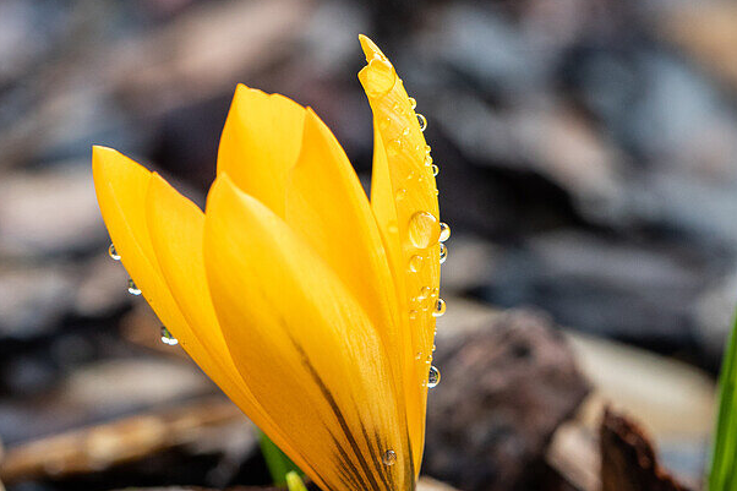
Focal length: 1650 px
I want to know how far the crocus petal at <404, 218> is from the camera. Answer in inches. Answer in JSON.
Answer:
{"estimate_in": 5.2}
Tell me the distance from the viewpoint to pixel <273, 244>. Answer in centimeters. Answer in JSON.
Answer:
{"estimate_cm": 12.2}
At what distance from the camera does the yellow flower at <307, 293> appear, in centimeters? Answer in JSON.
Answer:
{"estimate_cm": 12.4}
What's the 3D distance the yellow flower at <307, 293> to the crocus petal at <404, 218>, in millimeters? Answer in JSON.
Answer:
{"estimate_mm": 12}
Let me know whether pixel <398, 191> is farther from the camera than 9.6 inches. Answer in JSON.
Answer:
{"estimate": false}
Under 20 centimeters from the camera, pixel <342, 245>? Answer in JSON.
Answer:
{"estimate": true}
